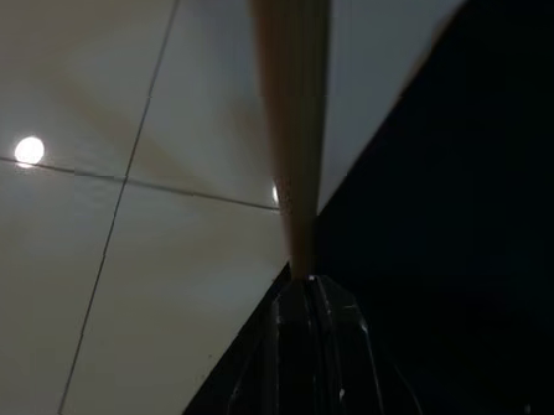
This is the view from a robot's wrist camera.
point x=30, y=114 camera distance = 0.886 meters
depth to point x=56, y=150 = 0.858 meters
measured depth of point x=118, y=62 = 0.880 meters
